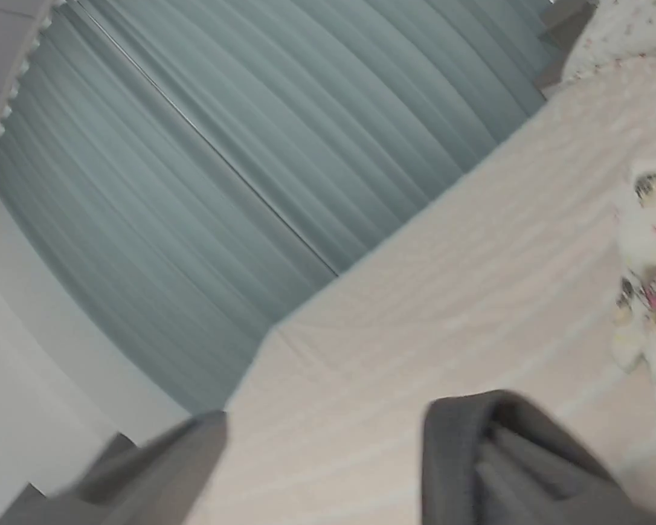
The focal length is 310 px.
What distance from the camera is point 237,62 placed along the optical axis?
4.205 feet

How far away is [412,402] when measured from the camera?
39.8 centimetres

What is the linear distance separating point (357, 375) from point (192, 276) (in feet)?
4.665

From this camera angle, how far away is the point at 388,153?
4.440 ft

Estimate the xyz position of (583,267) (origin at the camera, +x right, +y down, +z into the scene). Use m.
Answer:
(0.326, 0.009, 0.330)

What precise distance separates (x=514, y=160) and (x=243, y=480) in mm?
1027

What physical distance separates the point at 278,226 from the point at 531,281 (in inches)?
50.33

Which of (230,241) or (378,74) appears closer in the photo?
(378,74)

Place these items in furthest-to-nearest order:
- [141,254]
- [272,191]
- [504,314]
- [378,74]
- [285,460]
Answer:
[141,254]
[272,191]
[378,74]
[285,460]
[504,314]

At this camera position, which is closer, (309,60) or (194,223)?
(309,60)

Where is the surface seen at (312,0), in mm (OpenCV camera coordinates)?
(-64, -1183, 1148)

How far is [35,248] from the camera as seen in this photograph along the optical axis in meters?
1.821

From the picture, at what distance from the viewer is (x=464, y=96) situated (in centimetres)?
122.5

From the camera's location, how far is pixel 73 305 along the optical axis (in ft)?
6.142

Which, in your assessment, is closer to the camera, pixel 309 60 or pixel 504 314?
pixel 504 314

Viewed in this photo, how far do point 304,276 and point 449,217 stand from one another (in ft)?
2.994

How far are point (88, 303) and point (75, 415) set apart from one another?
2.682ft

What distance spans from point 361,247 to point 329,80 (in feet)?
2.618

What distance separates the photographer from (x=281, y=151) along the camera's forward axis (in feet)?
4.630

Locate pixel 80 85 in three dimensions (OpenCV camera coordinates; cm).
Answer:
(-148.1, -105.1, 138.3)

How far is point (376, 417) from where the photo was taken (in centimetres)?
42.9

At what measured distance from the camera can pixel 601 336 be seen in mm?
248

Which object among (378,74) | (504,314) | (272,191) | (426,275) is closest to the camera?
(504,314)
